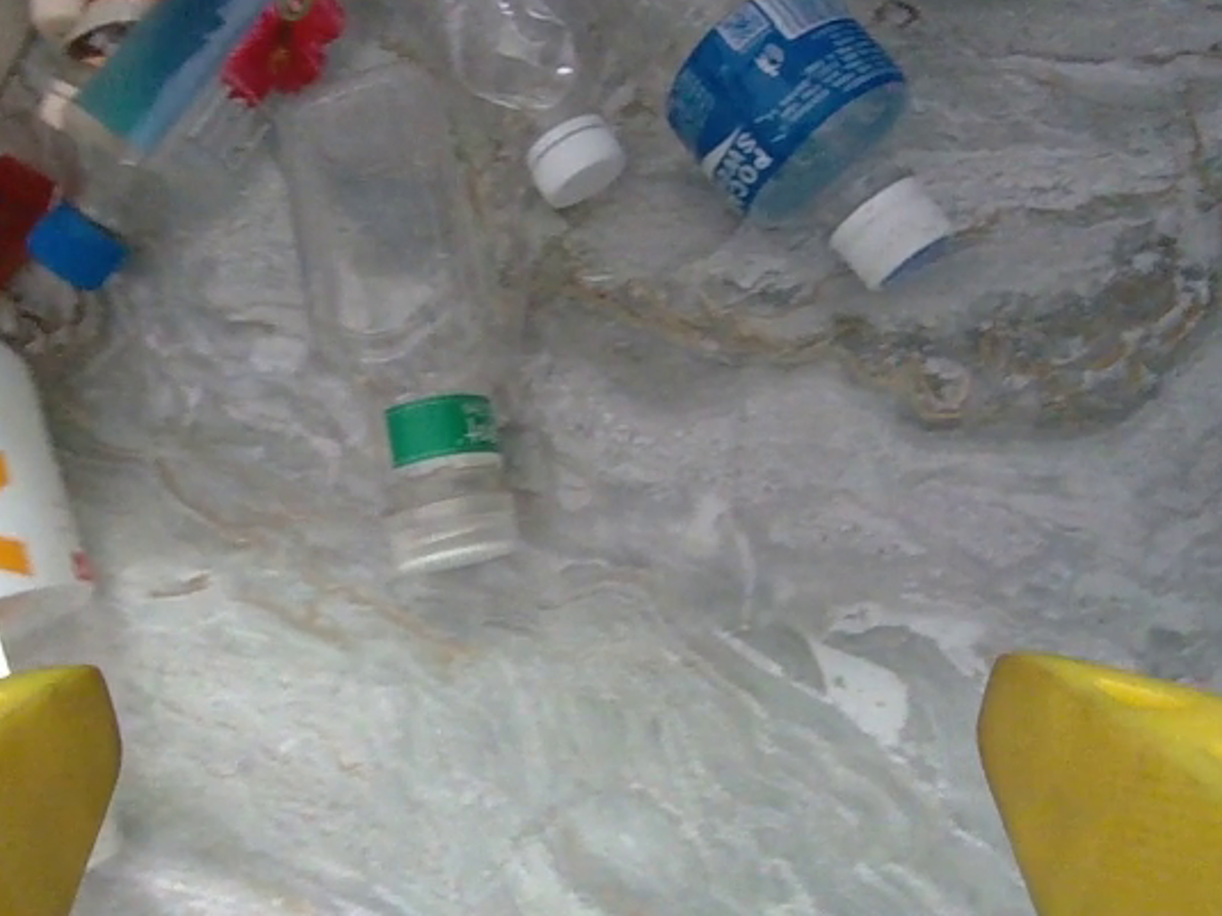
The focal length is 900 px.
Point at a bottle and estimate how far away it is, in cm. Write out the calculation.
Pixel: (782, 92)
Endpoints: (678, 136), (842, 1)
Size in the image = sqrt((842 - 678)^2 + (136 - 1)^2) = 212 px
True size: about 6.2 cm
Depth = focal length * true size / size in the image = 900 * 6.2 / 212 = 26.3 cm
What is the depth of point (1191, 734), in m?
0.07
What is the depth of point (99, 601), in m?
0.33
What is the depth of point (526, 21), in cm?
30.4
